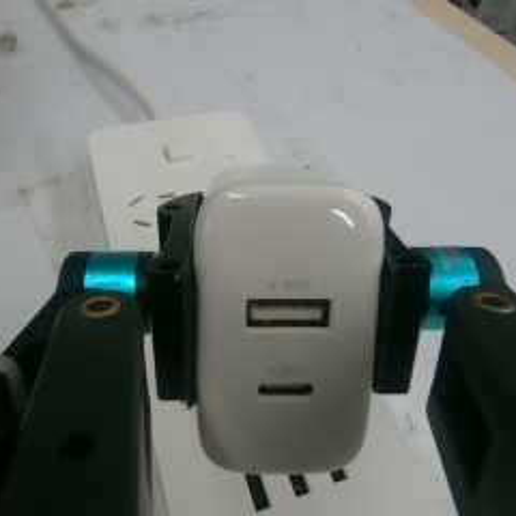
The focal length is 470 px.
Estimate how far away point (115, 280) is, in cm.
8.5
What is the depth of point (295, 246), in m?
0.08
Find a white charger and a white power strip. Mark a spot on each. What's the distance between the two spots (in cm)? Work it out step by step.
White charger: at (291, 228), depth ≈ 7.9 cm
White power strip: at (160, 158), depth ≈ 23.5 cm
Gap across the image ≈ 6.4 cm
Depth gap = 23.5 - 7.9 = 15.6 cm
Straight-line distance = sqrt(gap across the image^2 + depth gap^2) = sqrt(6.4^2 + 15.6^2) = 16.9 cm
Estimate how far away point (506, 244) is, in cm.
26.3
